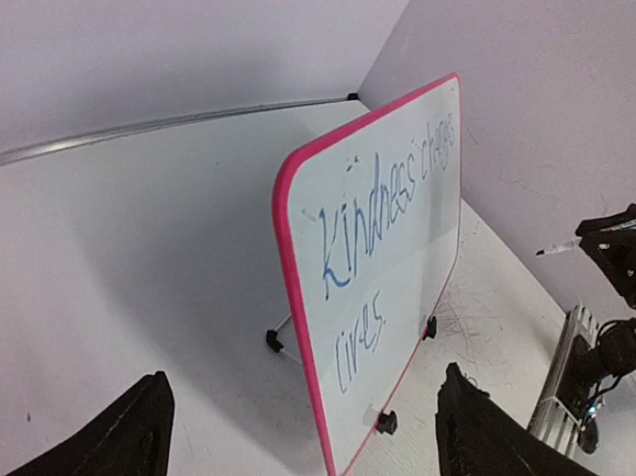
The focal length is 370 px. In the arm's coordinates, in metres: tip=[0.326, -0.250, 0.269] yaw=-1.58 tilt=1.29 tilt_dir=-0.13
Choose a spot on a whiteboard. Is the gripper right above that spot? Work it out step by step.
Whiteboard: pixel (366, 199)
Spot straight below the gripper: (184, 469)
Error right in the image ~ 0.055 m
Error up in the image ~ 0.141 m
Image right, in the arm's axes = (cos(yaw), sin(yaw)) = (cos(-1.58), sin(-1.58)) = (-0.009, -1.000)
Image up, in the arm's axes = (-sin(yaw), cos(yaw)) = (1.000, -0.009)
Move = error right * image right + error up * image up = 0.055 * (-0.009, -1.000) + 0.141 * (1.000, -0.009) = (0.141, -0.056) m
Goal = tip + move = (0.326, -0.250) + (0.141, -0.056) = (0.467, -0.306) m
Distance to move = sqrt(0.141**2 + (-0.056)**2) = 0.152 m
Lined up (within 0.02 m)? 0.152 >= 0.02, so no
